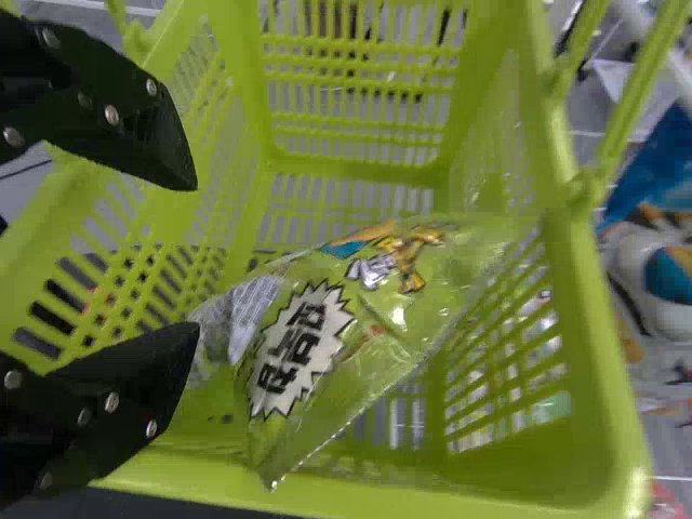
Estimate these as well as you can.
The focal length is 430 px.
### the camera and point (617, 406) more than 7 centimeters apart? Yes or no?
yes

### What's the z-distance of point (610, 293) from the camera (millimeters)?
414

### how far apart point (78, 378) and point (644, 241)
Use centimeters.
43.9

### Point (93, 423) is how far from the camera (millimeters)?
113

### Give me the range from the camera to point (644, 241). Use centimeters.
38.6

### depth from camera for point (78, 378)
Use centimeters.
12.6

